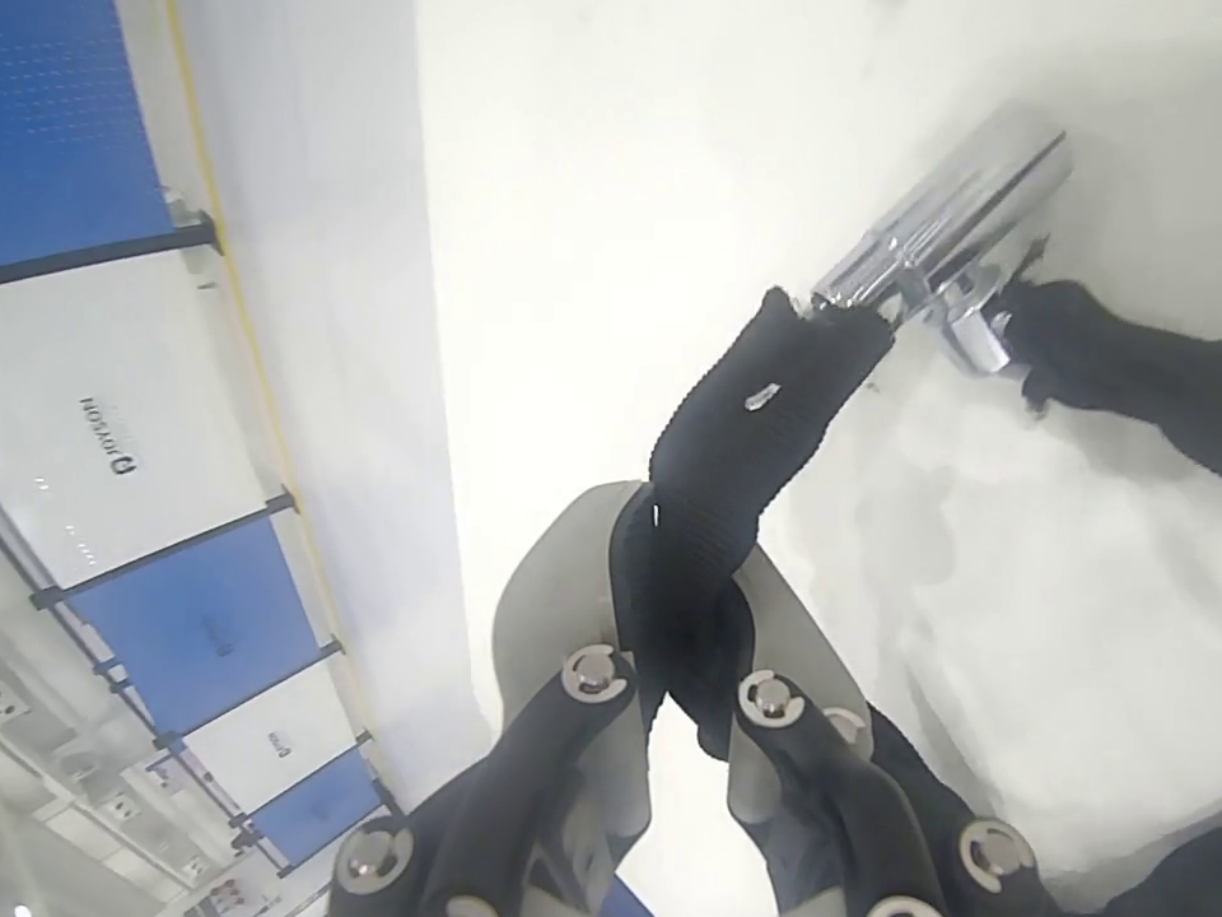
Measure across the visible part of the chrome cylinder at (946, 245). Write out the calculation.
Real size: about 4.6 cm
Edges: (913, 321), (1008, 109)
Size in pixels = sqrt((1008 - 913)^2 + (321 - 109)^2) = 232 px
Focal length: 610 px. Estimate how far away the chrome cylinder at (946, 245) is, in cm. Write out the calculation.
Distance = focal length * real size / size in pixels = 610 * 4.6 / 232 = 12.1 cm
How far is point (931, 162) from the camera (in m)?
0.131
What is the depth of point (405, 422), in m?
1.926
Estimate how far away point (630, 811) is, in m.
0.097
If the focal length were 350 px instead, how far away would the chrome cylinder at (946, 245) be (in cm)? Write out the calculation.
Distance = focal length * real size / size in pixels = 350 * 4.6 / 232 = 6.9 cm
